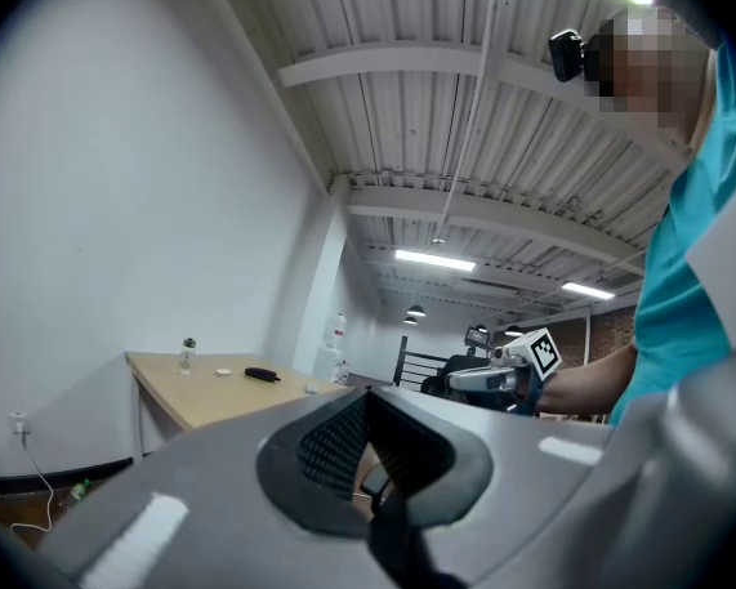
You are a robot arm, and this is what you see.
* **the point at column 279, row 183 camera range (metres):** 1.37
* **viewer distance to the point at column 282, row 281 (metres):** 1.72
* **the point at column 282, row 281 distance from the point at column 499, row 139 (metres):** 2.31
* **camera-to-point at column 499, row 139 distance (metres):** 1.22
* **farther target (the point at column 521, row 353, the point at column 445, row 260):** point at column 445, row 260
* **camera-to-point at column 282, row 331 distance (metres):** 1.75
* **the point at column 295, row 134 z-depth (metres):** 1.24
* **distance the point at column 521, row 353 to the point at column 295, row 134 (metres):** 1.88
